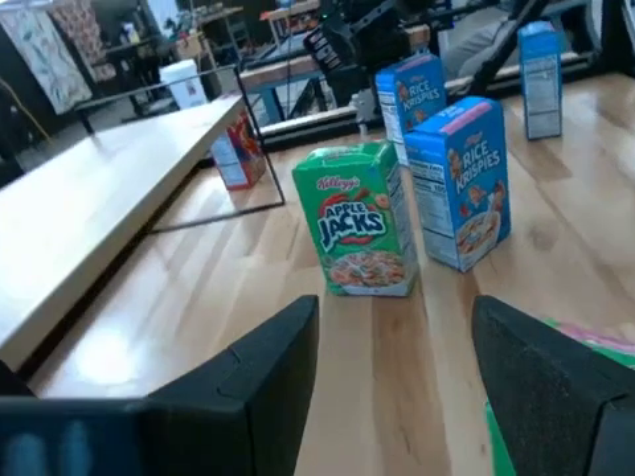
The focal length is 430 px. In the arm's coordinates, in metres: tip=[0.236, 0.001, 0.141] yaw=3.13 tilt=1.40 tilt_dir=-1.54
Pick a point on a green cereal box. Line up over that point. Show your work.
Green cereal box: pixel (349, 185)
Spot straight below the gripper: below the picture
Error right in the picture ~ -0.031 m
Error up in the picture ~ 0.202 m
Picture right, in the arm's axes = (cos(yaw), sin(yaw)) = (cos(3.13), sin(3.13)) = (-1.000, 0.012)
Picture up, in the arm's axes = (-sin(yaw), cos(yaw)) = (-0.012, -1.000)
Move = error right * picture right + error up * picture up = -0.031 * (-1.000, 0.012) + 0.202 * (-0.012, -1.000) = (0.029, -0.202) m
Target = tip + move = (0.236, 0.001) + (0.029, -0.202) = (0.265, -0.201) m
Distance to move = sqrt(0.029**2 + (-0.202)**2) = 0.204 m
Lined up to begin with (within 0.02 m)? 0.204 >= 0.02, so no
